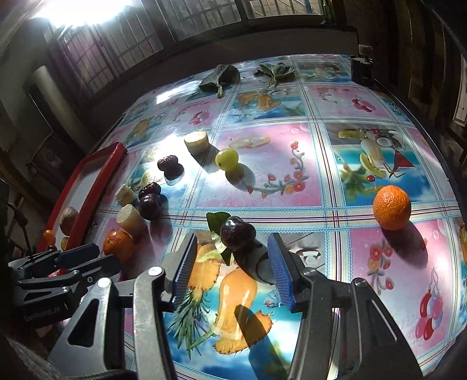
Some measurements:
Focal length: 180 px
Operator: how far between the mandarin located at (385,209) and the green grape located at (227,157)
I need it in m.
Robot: approximately 0.16m
